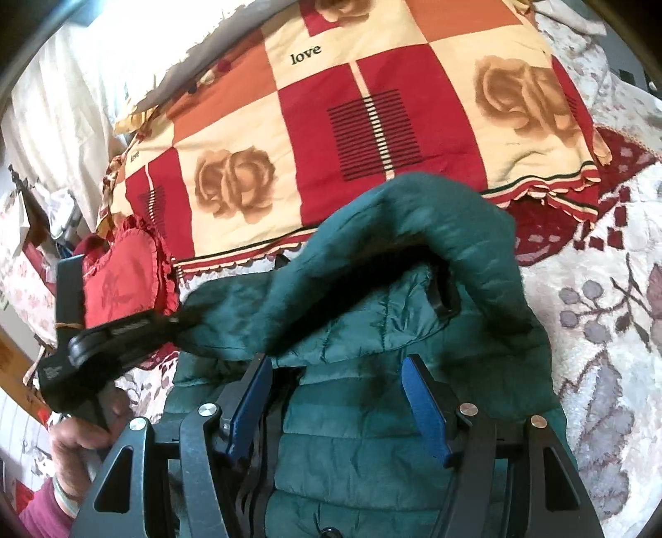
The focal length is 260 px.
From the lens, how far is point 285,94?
32.2 centimetres

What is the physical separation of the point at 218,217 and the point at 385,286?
382 mm

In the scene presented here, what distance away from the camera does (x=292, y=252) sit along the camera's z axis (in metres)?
0.413

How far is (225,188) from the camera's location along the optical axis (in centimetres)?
42.1

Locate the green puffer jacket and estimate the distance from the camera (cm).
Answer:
[372, 435], 14.4 cm

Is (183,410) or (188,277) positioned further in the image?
(188,277)

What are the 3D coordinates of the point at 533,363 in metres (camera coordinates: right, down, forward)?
(0.127, 0.045, 0.122)

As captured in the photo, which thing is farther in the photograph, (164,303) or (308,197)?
(164,303)

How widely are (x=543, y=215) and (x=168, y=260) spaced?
75.3cm

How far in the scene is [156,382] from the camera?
1.510 ft

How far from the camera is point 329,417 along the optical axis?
16.9 cm

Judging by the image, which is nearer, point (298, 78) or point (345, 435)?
point (345, 435)

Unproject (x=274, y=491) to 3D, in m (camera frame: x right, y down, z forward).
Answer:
(-0.043, 0.142, 0.140)

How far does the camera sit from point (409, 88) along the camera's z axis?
0.896ft

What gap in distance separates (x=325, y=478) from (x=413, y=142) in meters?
0.386

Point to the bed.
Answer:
(600, 331)

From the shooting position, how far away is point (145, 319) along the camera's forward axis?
0.152 m

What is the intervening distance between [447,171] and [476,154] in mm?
52

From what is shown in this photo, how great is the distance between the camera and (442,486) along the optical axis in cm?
10.0
